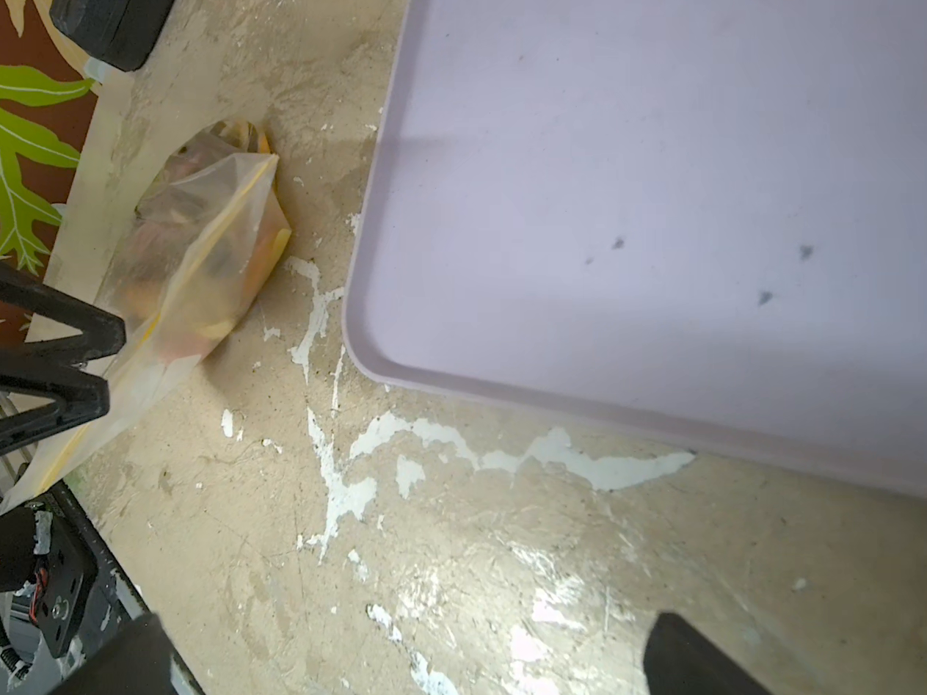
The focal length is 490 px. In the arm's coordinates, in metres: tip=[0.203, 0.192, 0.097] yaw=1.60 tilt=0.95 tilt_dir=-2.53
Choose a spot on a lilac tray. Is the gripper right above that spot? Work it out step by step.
Lilac tray: at (738, 208)
Spot straight below the gripper: (573, 593)
Gap right in the image: about 0.063 m
Gap up in the image: about 0.106 m
Image right, in the arm's axes = (cos(yaw), sin(yaw)) = (cos(1.60), sin(1.60)) = (-0.029, 1.000)
Image up, in the arm's axes = (-sin(yaw), cos(yaw)) = (-1.000, -0.029)
Move = gap right * image right + gap up * image up = 0.063 * (-0.029, 1.000) + 0.106 * (-1.000, -0.029) = (-0.108, 0.060) m
Goal = tip + move = (0.203, 0.192) + (-0.108, 0.060) = (0.095, 0.252) m
Length of the move = sqrt((-0.108)^2 + 0.060^2) = 0.124 m
Lined up (within 0.02 m)? 0.124 >= 0.02, so no
